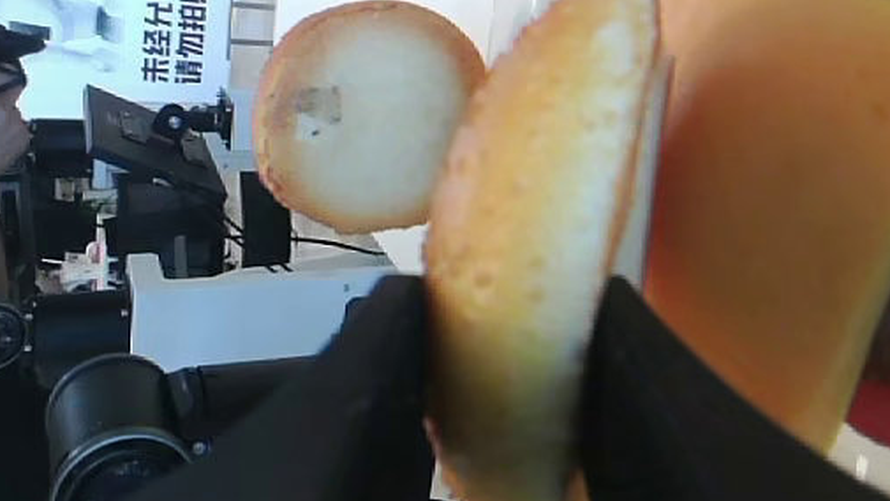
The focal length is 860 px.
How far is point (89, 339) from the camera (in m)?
0.819
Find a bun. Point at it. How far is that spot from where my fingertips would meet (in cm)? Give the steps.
Where the fingertips would meet: pixel (500, 331), depth ≈ 12.2 cm
Bun: pixel (367, 85), depth ≈ 32.6 cm
Forward = object depth − fingertip depth = 32.6 − 12.2 = 20.4 cm
Right of the fingertips ≈ -5.1 cm
Down from the fingertips ≈ -5.1 cm
Distance = √(forward² + right² + down²) = √(20.4² + (-5.1)² + (-5.1)²) = 21.6 cm
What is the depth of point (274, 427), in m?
0.079
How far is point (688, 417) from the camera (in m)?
0.081
